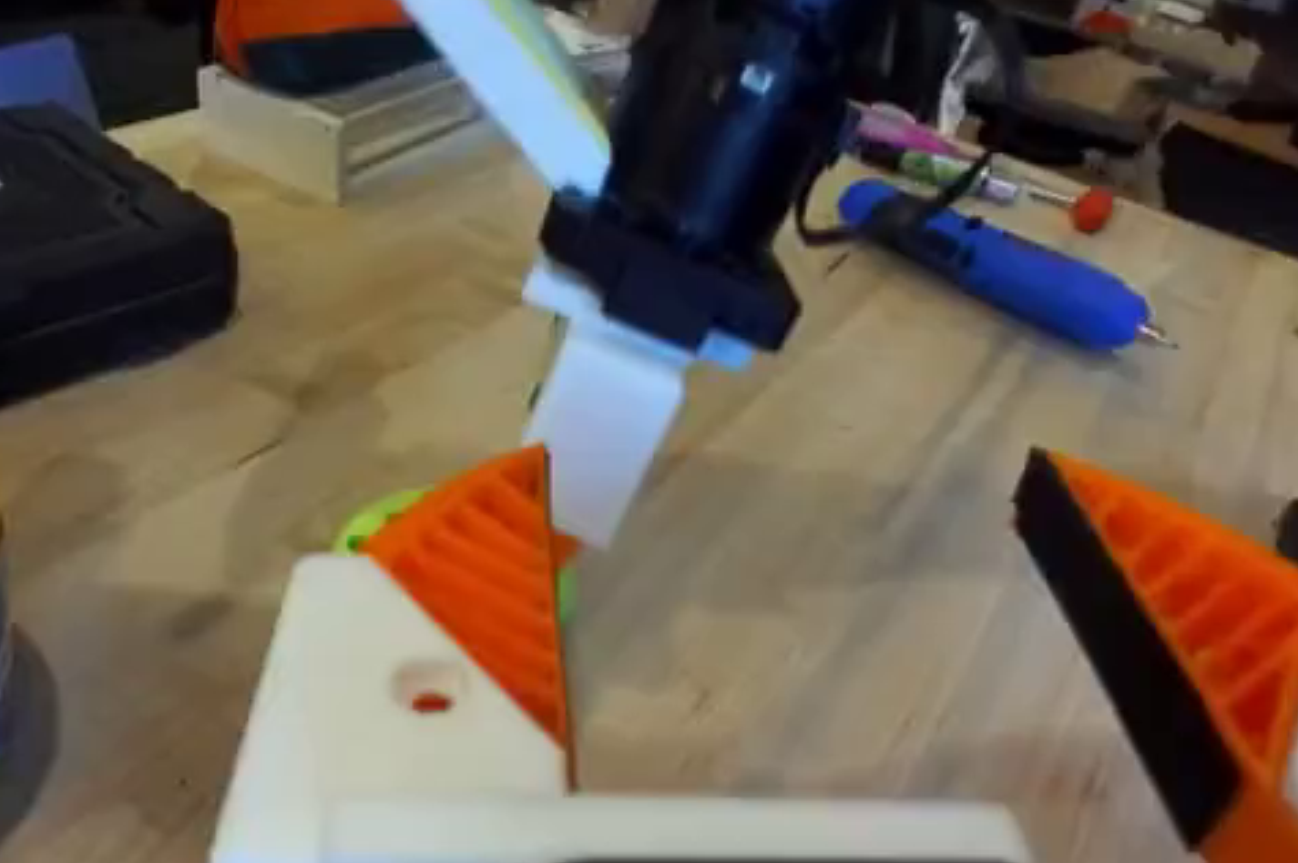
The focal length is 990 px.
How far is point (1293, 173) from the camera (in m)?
1.508
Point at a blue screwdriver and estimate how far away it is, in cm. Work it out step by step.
Position in the image: (1023, 277)
Edge pixels: (841, 197), (1171, 343)
Size in the image = sqrt((1171 - 841)^2 + (343 - 197)^2) = 361 px
Actual size: about 22.6 cm
Distance from the camera = focal length * actual size / size in the image = 990 * 22.6 / 361 = 62.0 cm
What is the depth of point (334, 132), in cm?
58.5
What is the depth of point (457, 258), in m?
0.585
